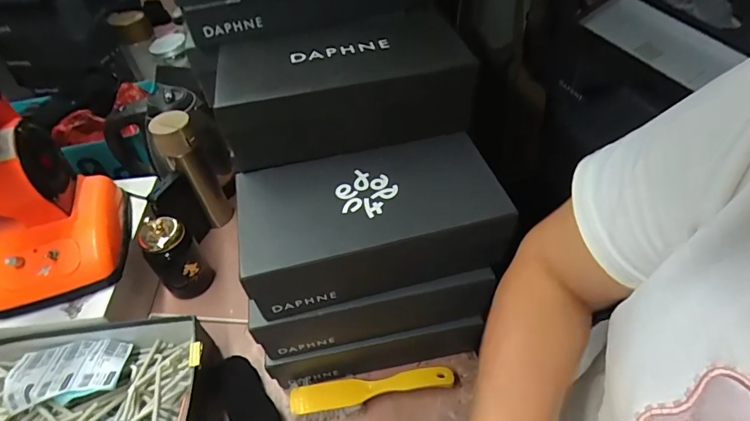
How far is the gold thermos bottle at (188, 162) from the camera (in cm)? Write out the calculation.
Opposite edges: (163, 112), (217, 227)
True span ≈ 23.5 cm
Span in the image = √((217 − 163)² + (227 − 112)²) = 127 px
Focal length ≈ 430 px
Depth = focal length × true span ÷ span in the image = 430 × 23.5 ÷ 127 = 79.6 cm
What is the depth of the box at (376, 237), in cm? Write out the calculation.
Opposite edges: (240, 265), (517, 212)
True span ≈ 34.2 cm
Span in the image = √((517 − 240)² + (265 − 212)²) = 282 px
Depth = focal length × true span ÷ span in the image = 430 × 34.2 ÷ 282 = 52.1 cm
